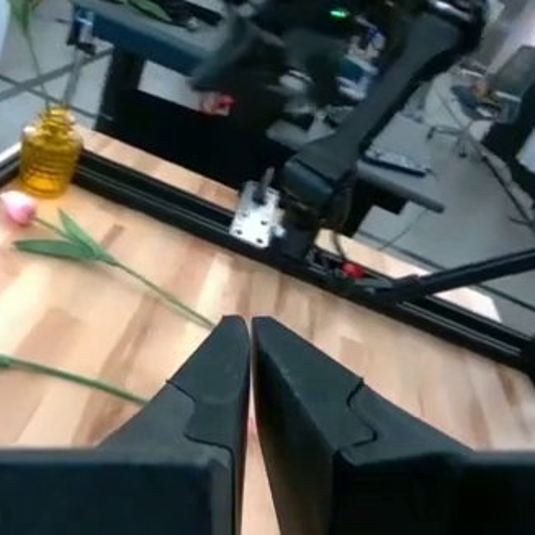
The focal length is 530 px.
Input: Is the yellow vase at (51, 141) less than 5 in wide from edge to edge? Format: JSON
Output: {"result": true}
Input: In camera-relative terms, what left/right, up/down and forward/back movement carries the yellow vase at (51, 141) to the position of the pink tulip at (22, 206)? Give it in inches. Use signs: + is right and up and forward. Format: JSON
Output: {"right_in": -1, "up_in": -3, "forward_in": -2}
